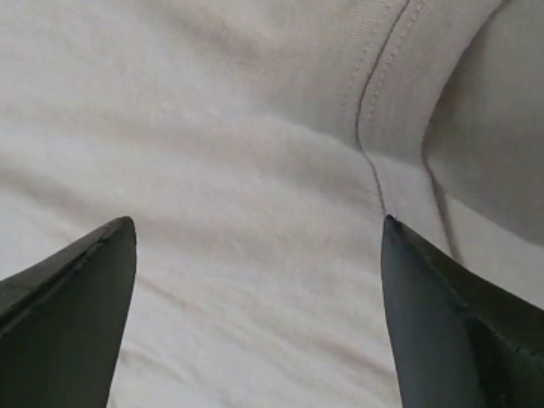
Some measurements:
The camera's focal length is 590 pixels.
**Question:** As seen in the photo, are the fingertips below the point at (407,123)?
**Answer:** Yes.

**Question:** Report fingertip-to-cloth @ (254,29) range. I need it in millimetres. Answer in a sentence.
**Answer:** It's 57 millimeters.

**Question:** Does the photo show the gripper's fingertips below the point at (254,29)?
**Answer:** Yes.

